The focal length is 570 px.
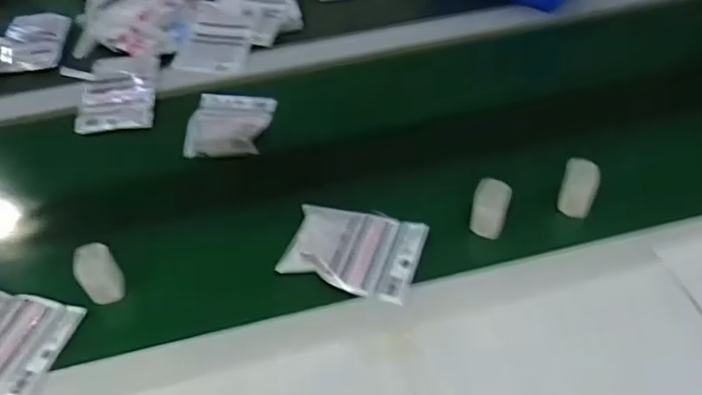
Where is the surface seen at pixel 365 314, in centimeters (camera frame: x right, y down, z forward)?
(1.3, 10.8, 52.3)

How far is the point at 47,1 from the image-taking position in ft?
3.223

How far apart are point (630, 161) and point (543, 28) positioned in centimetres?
35.0

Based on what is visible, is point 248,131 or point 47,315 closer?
point 47,315

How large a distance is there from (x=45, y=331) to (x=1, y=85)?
0.568 m

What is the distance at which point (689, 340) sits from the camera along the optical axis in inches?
18.78

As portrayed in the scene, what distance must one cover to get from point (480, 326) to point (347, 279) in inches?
5.38

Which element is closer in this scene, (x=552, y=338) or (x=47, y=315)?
(x=552, y=338)

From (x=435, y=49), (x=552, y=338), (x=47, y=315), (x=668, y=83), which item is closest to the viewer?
(x=552, y=338)

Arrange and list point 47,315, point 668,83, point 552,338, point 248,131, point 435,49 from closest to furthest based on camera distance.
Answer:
point 552,338, point 47,315, point 248,131, point 435,49, point 668,83

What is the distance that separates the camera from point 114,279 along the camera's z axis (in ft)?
1.893

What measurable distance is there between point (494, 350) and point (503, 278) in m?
0.065

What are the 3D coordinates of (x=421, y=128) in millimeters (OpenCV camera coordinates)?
(105, -103, 849)

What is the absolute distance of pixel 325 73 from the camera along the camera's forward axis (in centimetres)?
86.2

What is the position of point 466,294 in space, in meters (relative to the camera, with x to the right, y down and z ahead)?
(0.106, 0.088, 0.521)

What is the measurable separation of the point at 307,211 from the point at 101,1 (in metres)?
0.562

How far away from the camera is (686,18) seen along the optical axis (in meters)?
0.883

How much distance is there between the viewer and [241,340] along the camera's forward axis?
492 mm

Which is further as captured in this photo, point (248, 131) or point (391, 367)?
point (248, 131)

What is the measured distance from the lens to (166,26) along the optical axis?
827 mm

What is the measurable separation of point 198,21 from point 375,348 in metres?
0.604

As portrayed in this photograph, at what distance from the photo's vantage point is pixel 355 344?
0.503 metres

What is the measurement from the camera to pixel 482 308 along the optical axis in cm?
50.8
